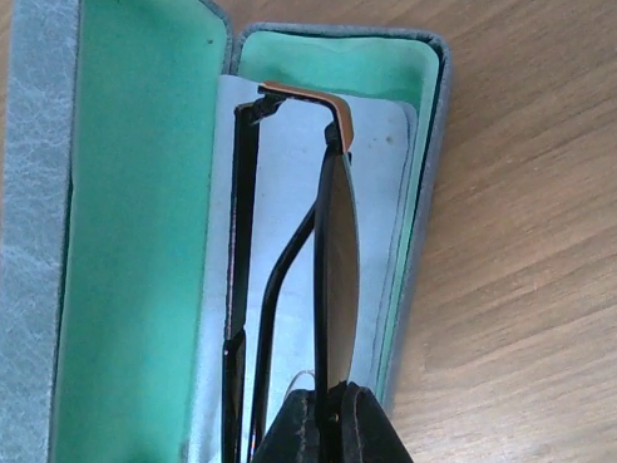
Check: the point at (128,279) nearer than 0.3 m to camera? yes
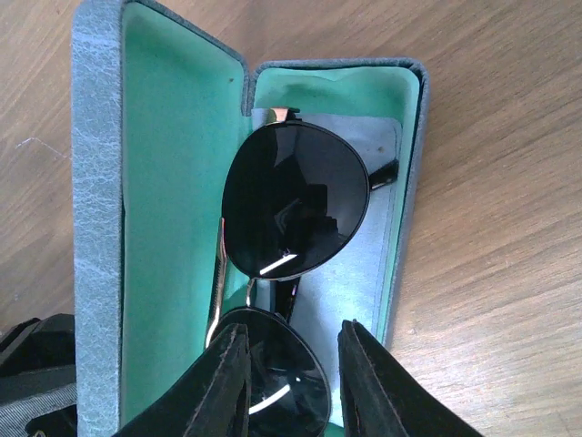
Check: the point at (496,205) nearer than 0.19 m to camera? yes
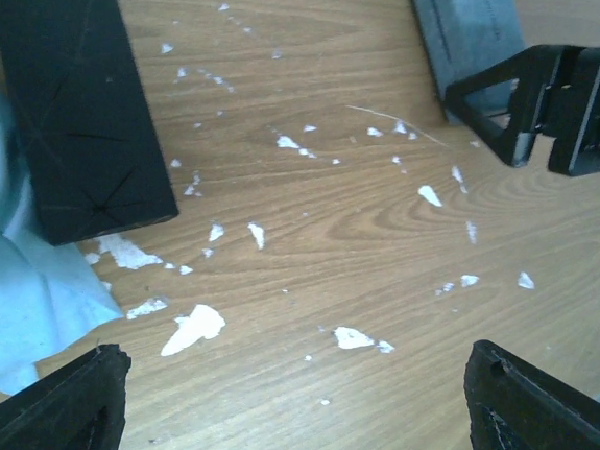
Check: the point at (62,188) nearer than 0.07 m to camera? no
